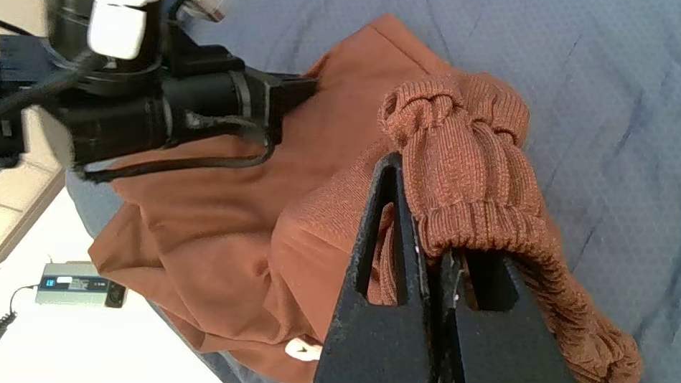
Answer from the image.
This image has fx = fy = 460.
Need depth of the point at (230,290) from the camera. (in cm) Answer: ~38.6 centimetres
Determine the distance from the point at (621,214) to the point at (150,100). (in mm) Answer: ~343 millimetres
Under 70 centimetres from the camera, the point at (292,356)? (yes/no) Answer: yes
